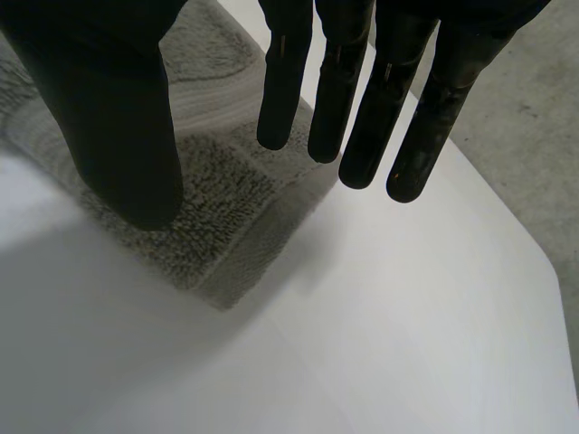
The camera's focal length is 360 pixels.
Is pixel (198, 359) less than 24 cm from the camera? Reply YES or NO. YES
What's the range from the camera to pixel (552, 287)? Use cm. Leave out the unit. 50.7
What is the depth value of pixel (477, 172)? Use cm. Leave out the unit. 58.0
